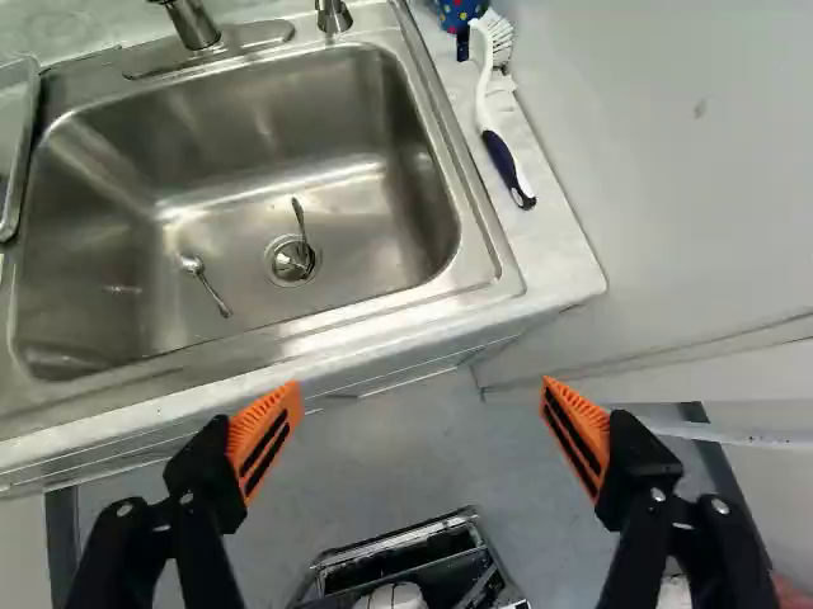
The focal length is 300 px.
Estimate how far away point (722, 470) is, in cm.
106.6
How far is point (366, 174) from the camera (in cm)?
61.6
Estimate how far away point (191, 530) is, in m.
0.094
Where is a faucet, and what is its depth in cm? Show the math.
Location: (334, 19)
Endpoints: (318, 17), (351, 17)
Apparent span = 351 − 318 = 33 px
Physical span ≈ 4.9 cm
Depth = focal length × physical span ÷ apparent span = 300 × 4.9 ÷ 33 = 44.5 cm
